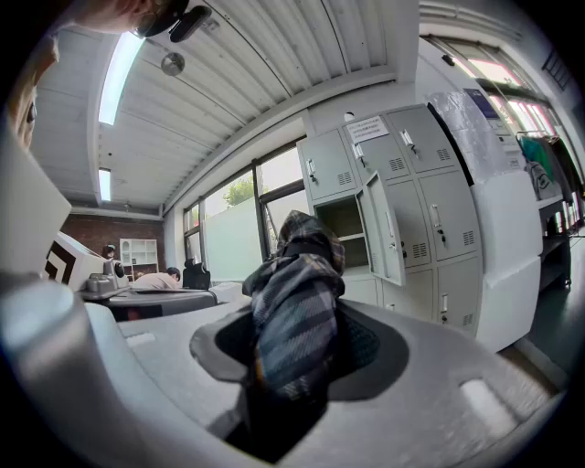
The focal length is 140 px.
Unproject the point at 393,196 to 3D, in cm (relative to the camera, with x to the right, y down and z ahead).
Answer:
(51.3, -18.0, 61.3)

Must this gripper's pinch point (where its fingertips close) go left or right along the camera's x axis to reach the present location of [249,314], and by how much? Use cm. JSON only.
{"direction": "left", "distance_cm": 2.0}

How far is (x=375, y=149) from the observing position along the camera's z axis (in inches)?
25.64

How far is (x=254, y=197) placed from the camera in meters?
2.122

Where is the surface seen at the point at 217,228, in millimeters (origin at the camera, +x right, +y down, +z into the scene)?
(-1542, -76, 2569)

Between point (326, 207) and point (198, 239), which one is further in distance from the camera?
point (198, 239)

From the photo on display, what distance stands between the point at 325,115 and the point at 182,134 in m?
2.062

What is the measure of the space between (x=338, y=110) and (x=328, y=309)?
186.4 centimetres

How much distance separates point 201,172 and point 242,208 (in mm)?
1124

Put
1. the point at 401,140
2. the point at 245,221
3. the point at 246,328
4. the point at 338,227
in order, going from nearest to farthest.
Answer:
1. the point at 246,328
2. the point at 401,140
3. the point at 338,227
4. the point at 245,221

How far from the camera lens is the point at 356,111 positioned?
44.09 inches

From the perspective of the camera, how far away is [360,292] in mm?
676

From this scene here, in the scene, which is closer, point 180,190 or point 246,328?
point 246,328

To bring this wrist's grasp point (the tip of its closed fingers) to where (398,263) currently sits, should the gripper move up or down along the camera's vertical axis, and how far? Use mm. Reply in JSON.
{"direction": "down", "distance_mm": 61}

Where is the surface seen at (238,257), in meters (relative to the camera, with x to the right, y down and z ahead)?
(-0.958, 0.438, 2.258)

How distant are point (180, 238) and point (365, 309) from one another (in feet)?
14.041

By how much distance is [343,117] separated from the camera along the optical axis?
118.4cm

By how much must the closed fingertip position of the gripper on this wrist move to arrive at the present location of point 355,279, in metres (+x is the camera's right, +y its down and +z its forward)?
(0.339, 0.205, 0.588)

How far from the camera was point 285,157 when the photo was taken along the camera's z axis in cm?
191.2

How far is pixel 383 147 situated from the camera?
0.629 meters

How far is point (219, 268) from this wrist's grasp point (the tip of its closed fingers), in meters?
2.887

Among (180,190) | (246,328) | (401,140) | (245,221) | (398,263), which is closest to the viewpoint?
(246,328)

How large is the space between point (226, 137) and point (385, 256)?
8.439 ft

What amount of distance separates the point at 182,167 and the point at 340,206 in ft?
10.016

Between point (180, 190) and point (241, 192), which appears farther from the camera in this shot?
point (180, 190)

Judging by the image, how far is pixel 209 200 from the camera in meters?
2.779

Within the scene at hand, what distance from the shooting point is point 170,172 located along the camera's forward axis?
2.169 m
